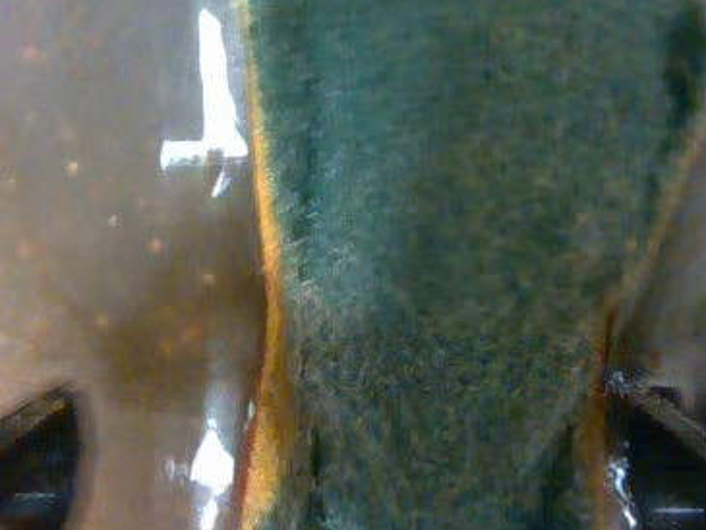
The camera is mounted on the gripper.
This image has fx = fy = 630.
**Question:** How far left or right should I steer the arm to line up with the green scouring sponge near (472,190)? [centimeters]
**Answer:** I'd say 1.7 centimeters right.

